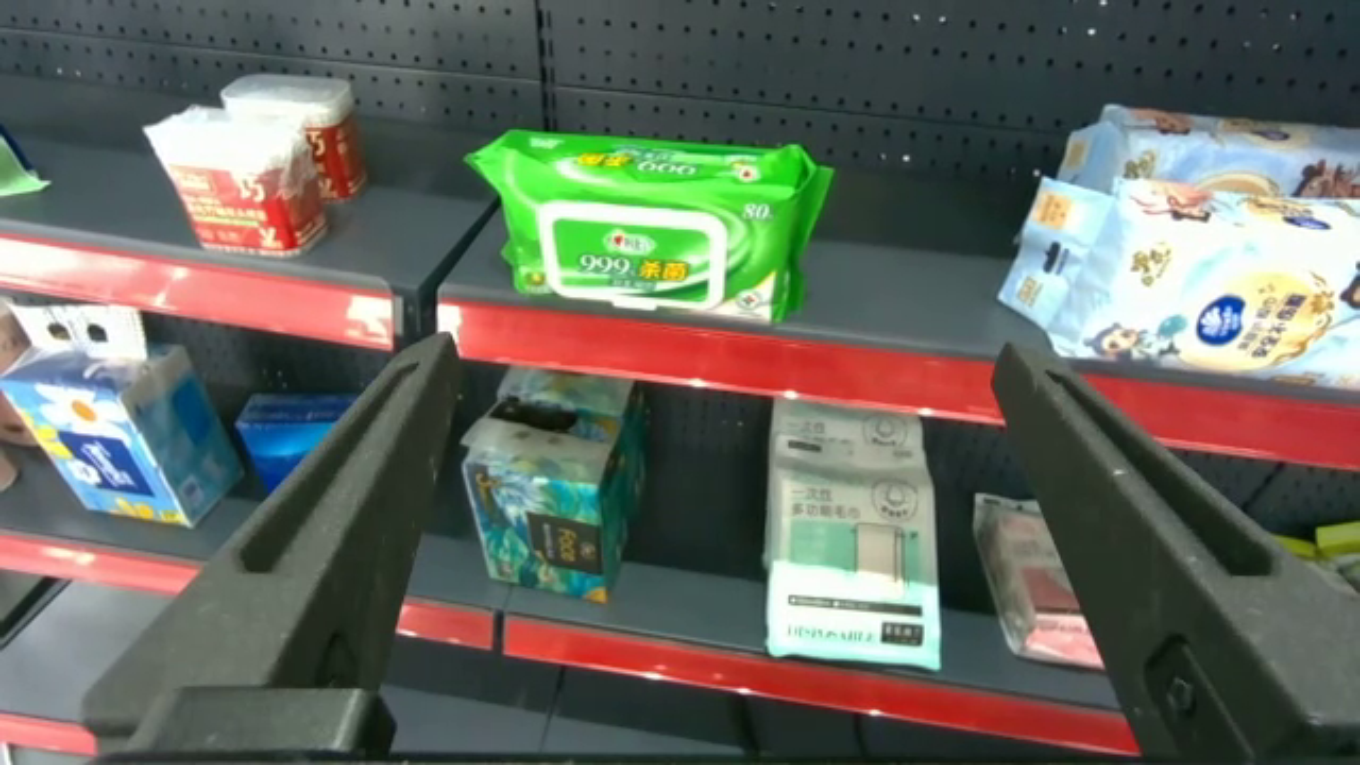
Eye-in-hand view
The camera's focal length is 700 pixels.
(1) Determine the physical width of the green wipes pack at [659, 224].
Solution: 0.103 metres wide.
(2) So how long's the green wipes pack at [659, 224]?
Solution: I'd guess 0.186 metres.
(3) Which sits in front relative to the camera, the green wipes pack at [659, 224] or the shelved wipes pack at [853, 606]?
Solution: It looks like the green wipes pack is nearer.
